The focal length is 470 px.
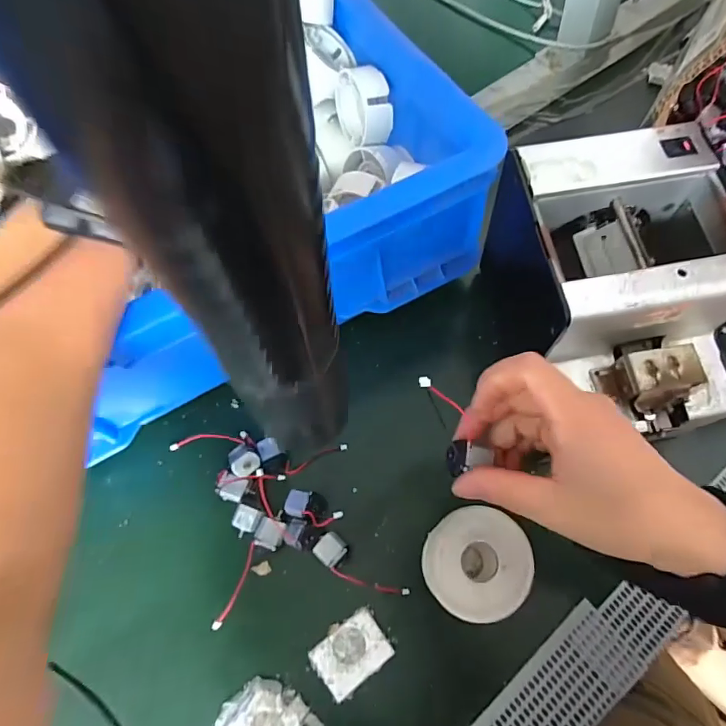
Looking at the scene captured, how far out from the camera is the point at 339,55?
0.383m

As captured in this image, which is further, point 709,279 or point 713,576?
point 709,279

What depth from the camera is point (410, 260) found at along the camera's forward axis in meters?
0.350

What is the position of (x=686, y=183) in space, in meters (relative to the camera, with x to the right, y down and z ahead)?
(0.214, -0.118, 0.283)

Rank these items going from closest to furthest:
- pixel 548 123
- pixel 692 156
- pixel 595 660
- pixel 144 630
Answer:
pixel 692 156, pixel 595 660, pixel 144 630, pixel 548 123

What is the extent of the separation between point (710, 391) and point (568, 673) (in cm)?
21.0

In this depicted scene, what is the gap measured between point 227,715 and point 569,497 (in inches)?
10.49

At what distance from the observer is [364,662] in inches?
12.34

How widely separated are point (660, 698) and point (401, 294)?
43.7 centimetres

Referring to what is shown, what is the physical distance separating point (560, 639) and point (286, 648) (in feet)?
0.617

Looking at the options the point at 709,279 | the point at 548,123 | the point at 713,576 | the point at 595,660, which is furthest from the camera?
the point at 548,123

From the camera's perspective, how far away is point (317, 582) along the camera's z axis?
1.110ft

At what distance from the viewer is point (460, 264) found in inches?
14.63

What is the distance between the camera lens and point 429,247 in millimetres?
348

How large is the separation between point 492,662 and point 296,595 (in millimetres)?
162

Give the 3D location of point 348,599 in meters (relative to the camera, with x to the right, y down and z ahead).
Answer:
(-0.007, 0.167, 0.332)

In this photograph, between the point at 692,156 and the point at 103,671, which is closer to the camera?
the point at 692,156

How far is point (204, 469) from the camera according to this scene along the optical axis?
0.381 m

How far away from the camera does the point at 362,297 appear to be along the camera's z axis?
36.0 cm

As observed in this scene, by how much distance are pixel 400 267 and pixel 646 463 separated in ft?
0.709

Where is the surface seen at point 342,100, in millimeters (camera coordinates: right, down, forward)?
(-13, -204, 368)

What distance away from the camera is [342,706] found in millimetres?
306

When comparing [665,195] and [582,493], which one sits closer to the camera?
[582,493]
